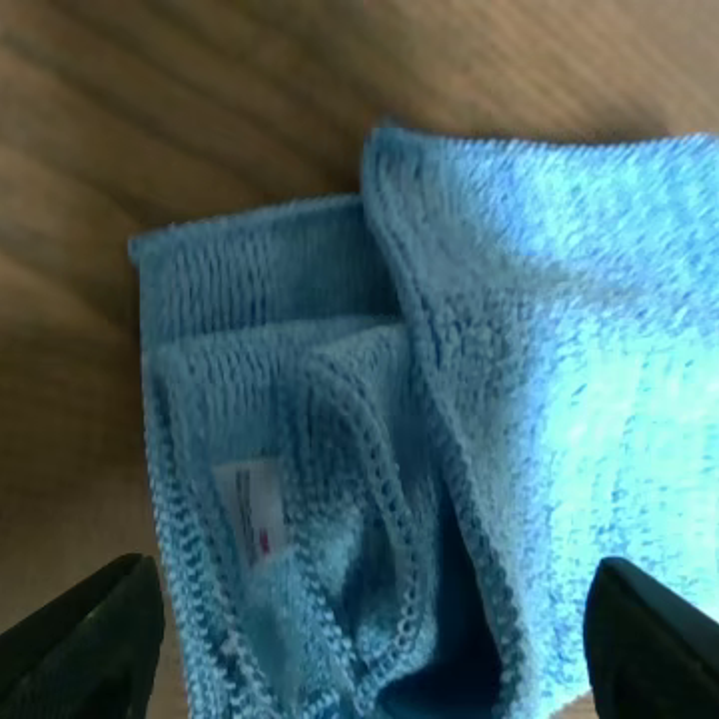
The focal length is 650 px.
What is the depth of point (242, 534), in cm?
10.9
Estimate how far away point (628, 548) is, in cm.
14.8
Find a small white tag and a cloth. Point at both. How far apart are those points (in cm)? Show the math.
Small white tag: pixel (250, 490), depth ≈ 10.9 cm
Cloth: pixel (454, 348), depth ≈ 11.8 cm
Offset in the image plane ≈ 4.3 cm
Depth offset = 11.8 - 10.9 = 0.9 cm
Total distance = √(offset in the image plane² + depth offset²) = √(4.3² + 0.9²) = 4.4 cm
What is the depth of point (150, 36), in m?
0.122
